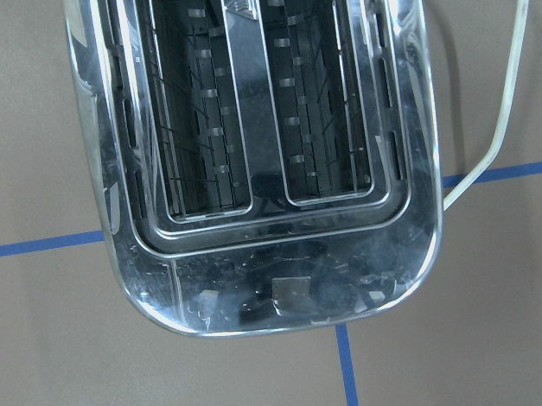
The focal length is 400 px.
Question: Point [16, 181] is how far from the camera?
Answer: 14.4 in

Question: How far does the chrome toaster at [253, 168] lie from the point of view of this shot?
Answer: 6.9 in

Question: Work out how far point [72, 132] is from the camera's viewpoint.
Answer: 14.2 in

Question: How far from the camera would you say point [379, 263] is?
Answer: 6.9 in

Question: In this image, is point [447, 175] over 7 in away from the camera? Yes or no?
Answer: Yes

